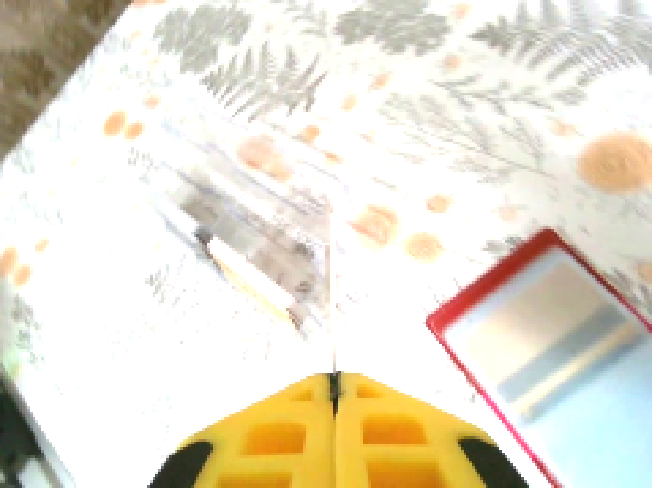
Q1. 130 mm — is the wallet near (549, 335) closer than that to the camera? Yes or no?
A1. no

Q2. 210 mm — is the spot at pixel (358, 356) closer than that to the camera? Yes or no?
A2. no

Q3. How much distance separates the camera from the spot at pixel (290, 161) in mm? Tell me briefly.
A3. 363 mm from the camera.

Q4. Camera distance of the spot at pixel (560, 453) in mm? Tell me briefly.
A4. 219 mm or so.

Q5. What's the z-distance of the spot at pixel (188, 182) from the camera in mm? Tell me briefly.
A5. Maybe 398 mm.

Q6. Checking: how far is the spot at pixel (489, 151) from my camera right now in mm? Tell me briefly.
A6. 302 mm.

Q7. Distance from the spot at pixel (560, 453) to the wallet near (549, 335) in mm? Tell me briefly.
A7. That's roughly 65 mm.

